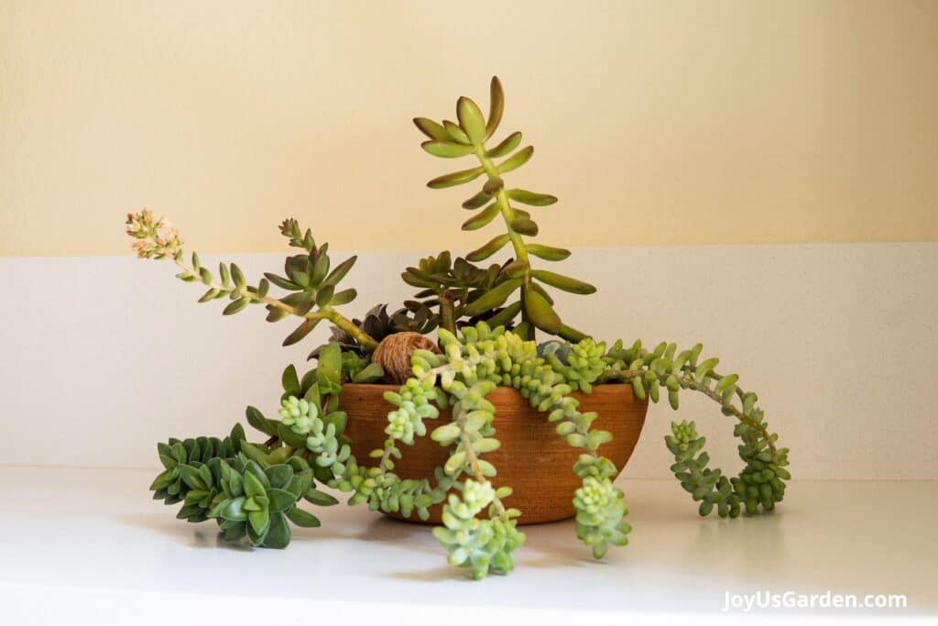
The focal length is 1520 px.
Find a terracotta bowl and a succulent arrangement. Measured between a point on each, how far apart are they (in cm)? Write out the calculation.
Terracotta bowl: pixel (517, 448), depth ≈ 111.1 cm
Succulent arrangement: pixel (445, 383), depth ≈ 106.4 cm
Gap in the image plane ≈ 7.2 cm
Depth gap = 111.1 − 106.4 = 4.7 cm
Distance = √(gap in the image plane² + depth gap²) = √(7.2² + 4.7²) = 8.6 cm
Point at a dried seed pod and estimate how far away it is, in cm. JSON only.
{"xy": [400, 354], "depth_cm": 113.5}
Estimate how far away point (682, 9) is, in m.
1.46
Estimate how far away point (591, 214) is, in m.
1.47
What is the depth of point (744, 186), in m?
1.45
